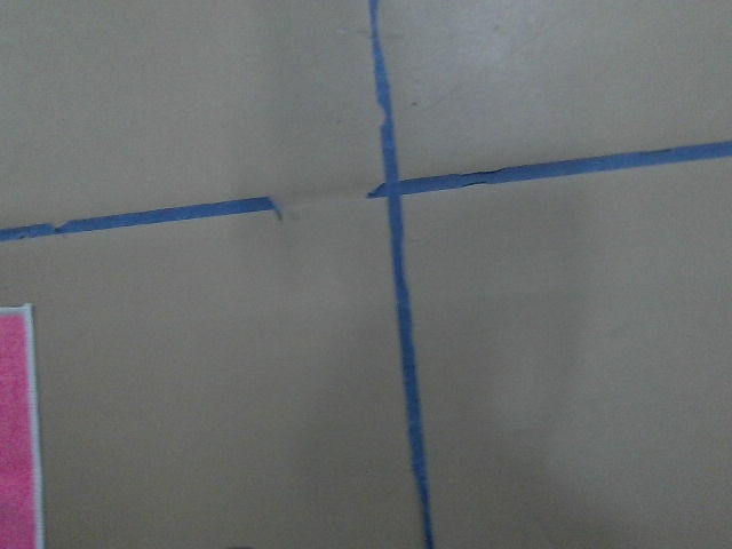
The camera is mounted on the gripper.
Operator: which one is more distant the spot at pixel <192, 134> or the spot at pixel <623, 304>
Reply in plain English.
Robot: the spot at pixel <192, 134>
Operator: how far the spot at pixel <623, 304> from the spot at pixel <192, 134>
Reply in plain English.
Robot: Best guess: 12.9 inches.
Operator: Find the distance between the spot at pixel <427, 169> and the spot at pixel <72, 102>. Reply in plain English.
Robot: Looks like 11.3 inches.
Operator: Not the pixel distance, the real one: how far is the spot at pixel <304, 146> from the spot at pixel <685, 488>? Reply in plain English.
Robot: About 13.4 inches.
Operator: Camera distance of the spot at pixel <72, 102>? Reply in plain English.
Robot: Around 16.5 inches.
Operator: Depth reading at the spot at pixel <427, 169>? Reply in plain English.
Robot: That's 14.5 inches.
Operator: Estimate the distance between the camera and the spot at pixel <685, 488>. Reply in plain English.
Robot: It's about 13.2 inches away.
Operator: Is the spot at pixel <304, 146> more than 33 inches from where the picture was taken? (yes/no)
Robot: No
